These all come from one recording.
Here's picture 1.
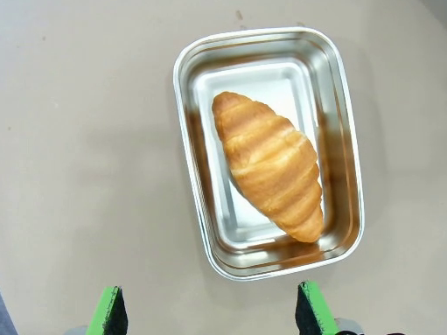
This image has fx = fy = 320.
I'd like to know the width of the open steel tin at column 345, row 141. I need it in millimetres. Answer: Around 140 millimetres across.
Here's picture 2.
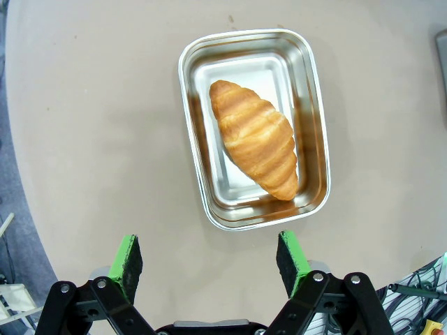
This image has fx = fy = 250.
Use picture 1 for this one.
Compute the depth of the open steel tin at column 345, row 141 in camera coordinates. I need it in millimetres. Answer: Maybe 252 millimetres.
